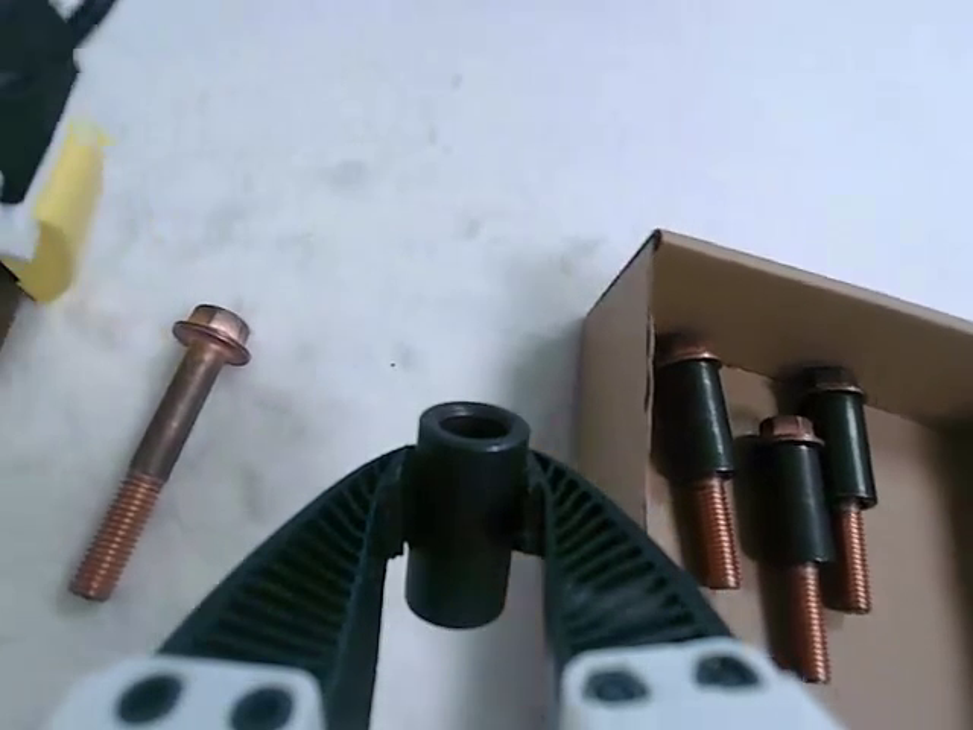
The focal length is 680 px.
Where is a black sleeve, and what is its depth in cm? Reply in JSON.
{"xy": [464, 533], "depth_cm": 12.2}
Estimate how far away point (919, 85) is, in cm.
34.8
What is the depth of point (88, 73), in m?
0.22
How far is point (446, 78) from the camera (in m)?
0.26
